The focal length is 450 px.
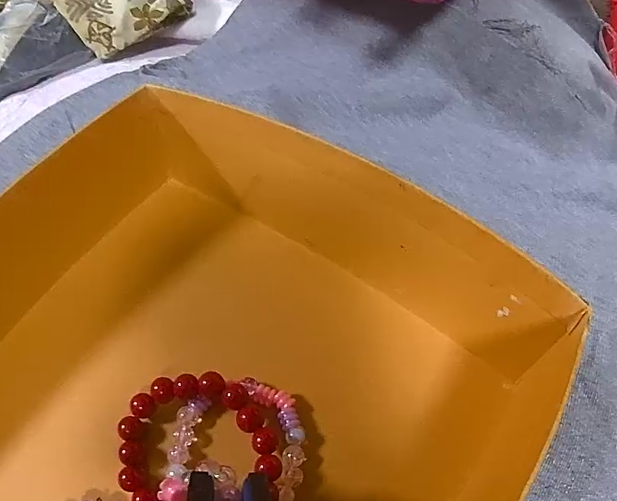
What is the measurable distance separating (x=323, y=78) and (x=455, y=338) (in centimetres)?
21.6

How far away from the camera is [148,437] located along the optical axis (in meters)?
0.143

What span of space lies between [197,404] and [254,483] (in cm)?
5.3

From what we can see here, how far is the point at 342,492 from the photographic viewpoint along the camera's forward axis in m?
0.138

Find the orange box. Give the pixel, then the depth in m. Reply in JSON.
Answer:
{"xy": [546, 380], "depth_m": 0.128}

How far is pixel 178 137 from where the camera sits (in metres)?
0.202

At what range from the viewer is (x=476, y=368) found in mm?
173

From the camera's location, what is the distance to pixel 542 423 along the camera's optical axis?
0.109 metres

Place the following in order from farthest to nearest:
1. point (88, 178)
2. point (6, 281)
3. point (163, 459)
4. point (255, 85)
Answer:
point (255, 85) > point (88, 178) > point (6, 281) > point (163, 459)

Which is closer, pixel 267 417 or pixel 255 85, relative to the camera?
pixel 267 417

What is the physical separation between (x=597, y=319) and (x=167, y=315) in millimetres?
213

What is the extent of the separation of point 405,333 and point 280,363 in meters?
0.053

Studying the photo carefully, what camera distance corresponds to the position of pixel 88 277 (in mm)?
189

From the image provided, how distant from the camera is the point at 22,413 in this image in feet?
0.475

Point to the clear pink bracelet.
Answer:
(291, 460)

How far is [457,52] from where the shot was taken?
1.050 feet

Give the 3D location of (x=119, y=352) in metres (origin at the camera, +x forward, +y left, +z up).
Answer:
(0.165, 0.076, -0.039)

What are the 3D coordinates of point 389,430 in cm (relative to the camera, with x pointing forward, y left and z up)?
(15.4, -3.1, -6.4)
